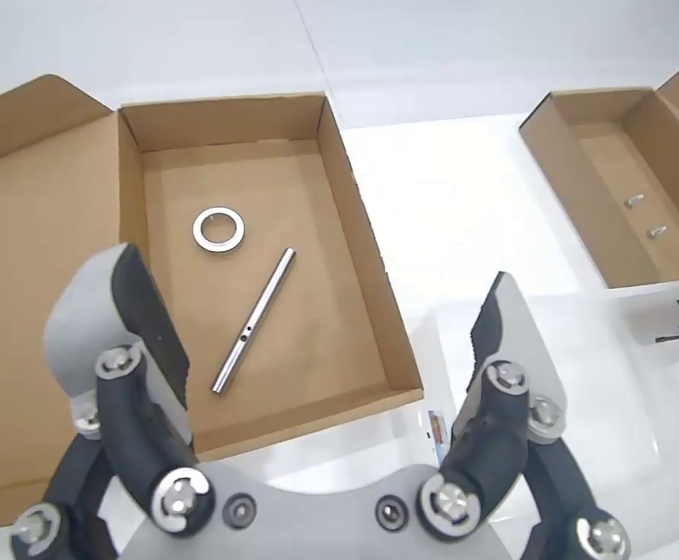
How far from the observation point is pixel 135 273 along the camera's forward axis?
4.07 inches

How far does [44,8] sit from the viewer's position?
1134 mm

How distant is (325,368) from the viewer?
0.356m

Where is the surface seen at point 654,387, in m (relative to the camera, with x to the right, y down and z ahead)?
(0.355, 0.122, 0.432)

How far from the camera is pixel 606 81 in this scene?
1.582m

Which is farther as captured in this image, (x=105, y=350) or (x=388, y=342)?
(x=388, y=342)

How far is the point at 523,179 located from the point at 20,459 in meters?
0.608

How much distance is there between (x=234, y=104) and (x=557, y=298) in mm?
424

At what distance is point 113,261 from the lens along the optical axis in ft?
0.317

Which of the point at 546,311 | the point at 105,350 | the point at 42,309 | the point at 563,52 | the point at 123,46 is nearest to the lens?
the point at 105,350

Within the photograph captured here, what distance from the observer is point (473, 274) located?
430 mm

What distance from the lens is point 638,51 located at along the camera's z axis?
69.09 inches

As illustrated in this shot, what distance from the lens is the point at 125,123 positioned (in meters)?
0.339

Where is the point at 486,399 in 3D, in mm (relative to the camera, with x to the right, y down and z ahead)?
(33, 27, 86)

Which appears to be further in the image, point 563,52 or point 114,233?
point 563,52

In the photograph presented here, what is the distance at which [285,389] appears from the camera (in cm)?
34.3

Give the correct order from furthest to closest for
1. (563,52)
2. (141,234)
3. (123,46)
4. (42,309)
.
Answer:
(563,52), (123,46), (141,234), (42,309)

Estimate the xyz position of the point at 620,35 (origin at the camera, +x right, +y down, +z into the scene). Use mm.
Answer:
(1415, -1218, 1776)

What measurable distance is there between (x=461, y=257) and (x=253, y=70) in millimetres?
1156

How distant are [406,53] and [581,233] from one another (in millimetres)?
1237

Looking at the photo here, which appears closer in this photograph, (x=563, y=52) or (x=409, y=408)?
(x=409, y=408)

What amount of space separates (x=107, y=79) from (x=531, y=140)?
50.73 inches

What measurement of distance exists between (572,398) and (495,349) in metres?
0.380
